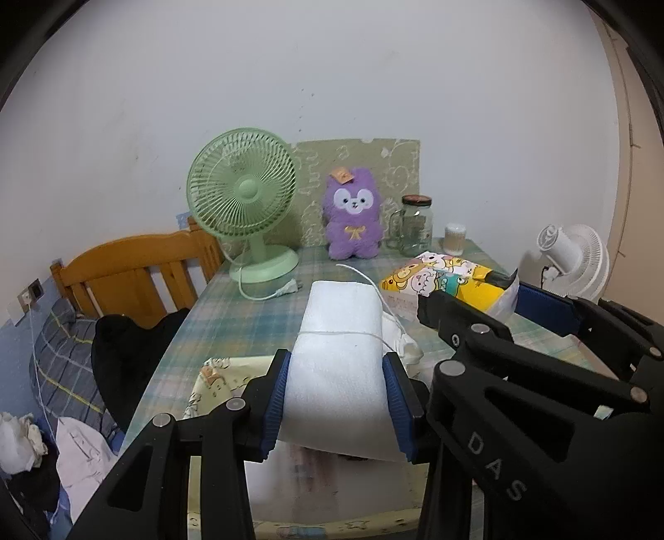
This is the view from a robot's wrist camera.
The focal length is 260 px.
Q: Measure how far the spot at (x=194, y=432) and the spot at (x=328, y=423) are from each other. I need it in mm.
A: 51 millimetres
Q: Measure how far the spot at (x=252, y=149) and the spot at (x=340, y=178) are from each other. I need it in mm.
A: 239 millimetres
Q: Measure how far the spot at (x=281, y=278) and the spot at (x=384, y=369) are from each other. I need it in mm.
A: 471 millimetres
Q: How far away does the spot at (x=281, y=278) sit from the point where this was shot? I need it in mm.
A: 551 millimetres
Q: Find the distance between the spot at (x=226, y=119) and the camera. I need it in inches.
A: 19.3 inches
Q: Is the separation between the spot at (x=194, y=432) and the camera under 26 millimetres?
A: no
